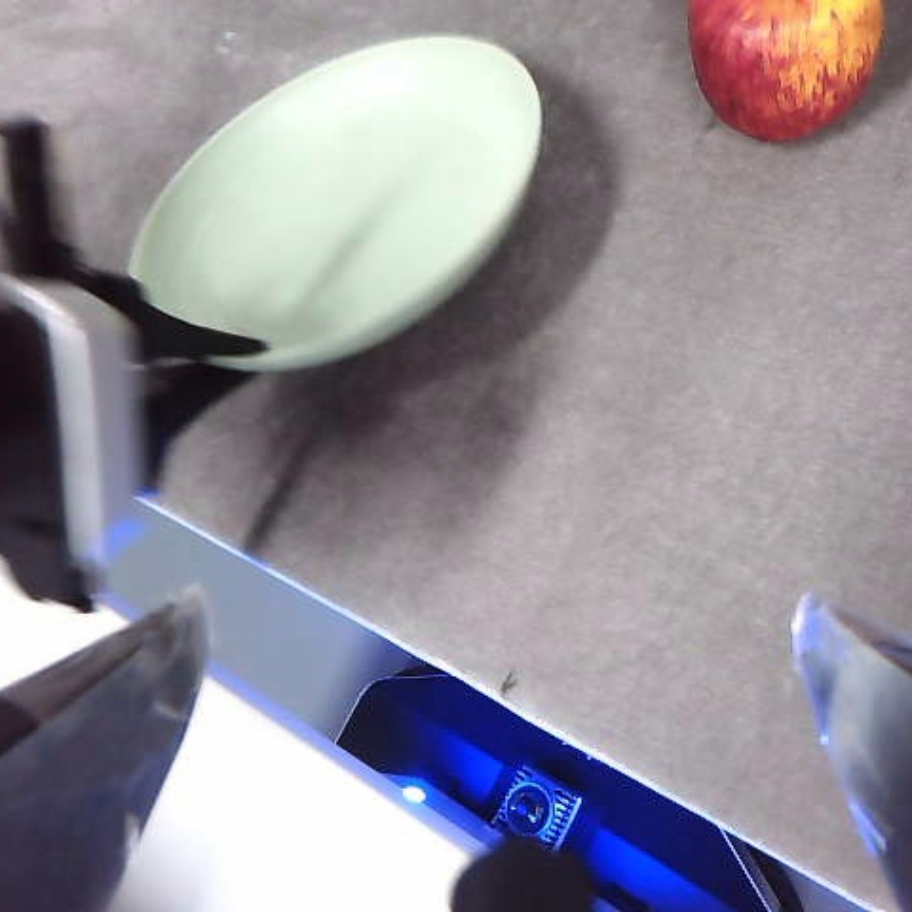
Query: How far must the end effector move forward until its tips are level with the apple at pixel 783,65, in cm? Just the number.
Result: 22.3
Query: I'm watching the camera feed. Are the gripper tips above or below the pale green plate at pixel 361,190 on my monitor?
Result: below
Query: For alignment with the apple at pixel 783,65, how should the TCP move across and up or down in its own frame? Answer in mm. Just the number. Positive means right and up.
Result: [99, 91]
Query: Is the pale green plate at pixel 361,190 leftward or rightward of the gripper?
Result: left
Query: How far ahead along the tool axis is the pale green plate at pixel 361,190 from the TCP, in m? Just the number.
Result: 0.318
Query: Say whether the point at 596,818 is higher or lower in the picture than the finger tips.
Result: lower
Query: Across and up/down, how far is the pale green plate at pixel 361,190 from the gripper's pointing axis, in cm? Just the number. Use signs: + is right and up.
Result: [-7.0, 4.1]
